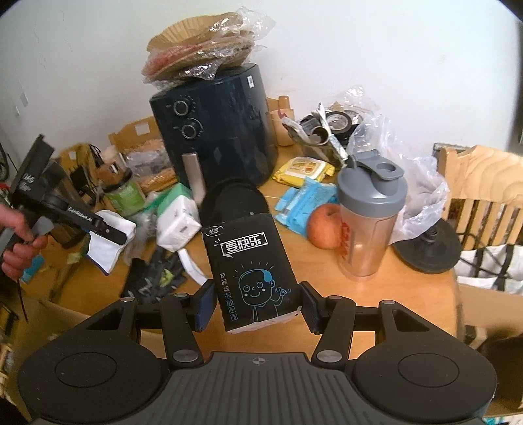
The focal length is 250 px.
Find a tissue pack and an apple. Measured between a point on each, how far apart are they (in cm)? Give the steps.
Tissue pack: at (255, 280), depth: about 12.9 cm
Apple: at (324, 225), depth: about 39.8 cm
Offset in the image plane: about 11.5 cm
Depth offset = 39.8 - 12.9 = 26.9 cm
Straight-line distance = sqrt(offset in the image plane^2 + depth offset^2) = sqrt(11.5^2 + 26.9^2) = 29.3 cm
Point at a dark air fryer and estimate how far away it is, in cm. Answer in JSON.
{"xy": [220, 118], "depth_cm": 45.6}
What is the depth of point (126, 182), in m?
0.563
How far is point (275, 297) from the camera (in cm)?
12.5
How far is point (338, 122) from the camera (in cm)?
49.6
